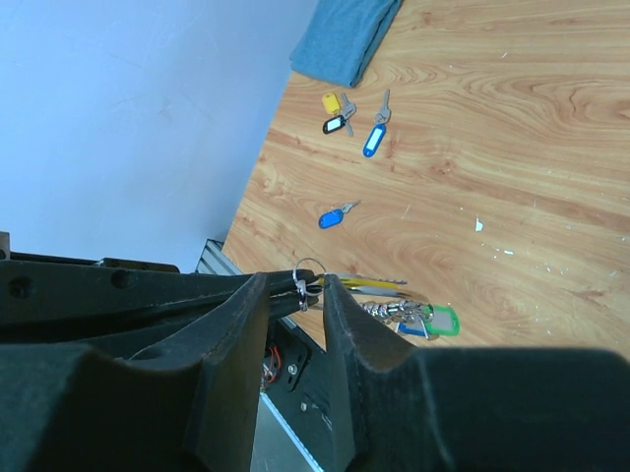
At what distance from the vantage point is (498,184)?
1.279ft

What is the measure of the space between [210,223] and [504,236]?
0.610 metres

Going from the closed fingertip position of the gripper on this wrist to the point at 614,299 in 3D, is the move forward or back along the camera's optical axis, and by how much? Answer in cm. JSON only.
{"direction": "forward", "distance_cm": 15.0}

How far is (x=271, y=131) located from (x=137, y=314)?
63.9 centimetres

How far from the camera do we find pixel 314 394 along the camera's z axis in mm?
506

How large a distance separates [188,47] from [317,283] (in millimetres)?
651

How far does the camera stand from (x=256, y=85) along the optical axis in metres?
0.768

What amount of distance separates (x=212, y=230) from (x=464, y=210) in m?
0.569

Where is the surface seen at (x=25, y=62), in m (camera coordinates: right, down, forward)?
(-0.428, -0.255, 0.565)

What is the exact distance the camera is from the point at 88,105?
62.7 cm

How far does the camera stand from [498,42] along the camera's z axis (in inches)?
16.72

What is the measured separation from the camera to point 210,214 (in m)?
0.818

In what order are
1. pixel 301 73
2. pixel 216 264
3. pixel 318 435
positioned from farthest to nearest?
pixel 216 264 → pixel 301 73 → pixel 318 435

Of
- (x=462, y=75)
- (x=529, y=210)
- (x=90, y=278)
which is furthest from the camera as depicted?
(x=462, y=75)

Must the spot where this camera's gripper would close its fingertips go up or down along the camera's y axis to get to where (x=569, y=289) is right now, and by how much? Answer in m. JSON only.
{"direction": "down", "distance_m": 0.028}

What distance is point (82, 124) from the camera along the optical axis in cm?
63.1

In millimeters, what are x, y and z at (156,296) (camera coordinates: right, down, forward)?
(-62, 25, 152)

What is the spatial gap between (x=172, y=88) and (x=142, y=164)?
0.489 ft

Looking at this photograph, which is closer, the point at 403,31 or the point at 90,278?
the point at 90,278

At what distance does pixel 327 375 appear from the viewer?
50.1 cm

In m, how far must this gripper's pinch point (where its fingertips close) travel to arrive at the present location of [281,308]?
0.024

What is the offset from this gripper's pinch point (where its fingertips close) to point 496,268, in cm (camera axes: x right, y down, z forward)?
(18.7, 1.5, 22.4)

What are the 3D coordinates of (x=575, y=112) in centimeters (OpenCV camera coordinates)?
(24.4, -11.2, 35.1)

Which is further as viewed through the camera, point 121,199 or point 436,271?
point 121,199

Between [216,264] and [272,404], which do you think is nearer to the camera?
[272,404]

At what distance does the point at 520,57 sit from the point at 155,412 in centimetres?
47.7

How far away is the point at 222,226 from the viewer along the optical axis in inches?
33.28
